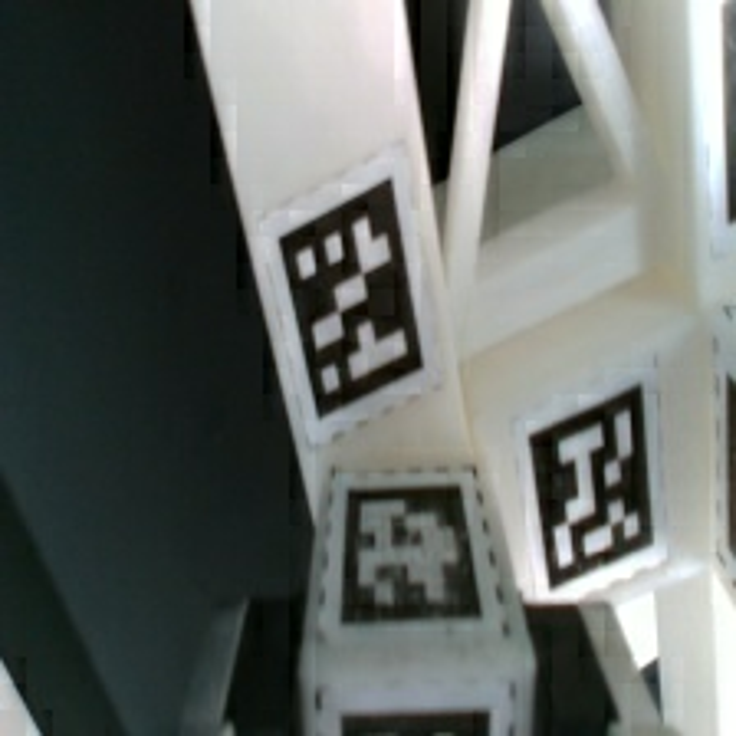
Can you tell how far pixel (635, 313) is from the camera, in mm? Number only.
92

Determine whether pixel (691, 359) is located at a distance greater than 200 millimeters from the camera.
Nope.

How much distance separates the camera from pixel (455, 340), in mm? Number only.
97

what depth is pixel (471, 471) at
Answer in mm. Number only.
93

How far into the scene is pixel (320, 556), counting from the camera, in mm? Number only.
72

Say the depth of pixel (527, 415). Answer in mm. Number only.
92

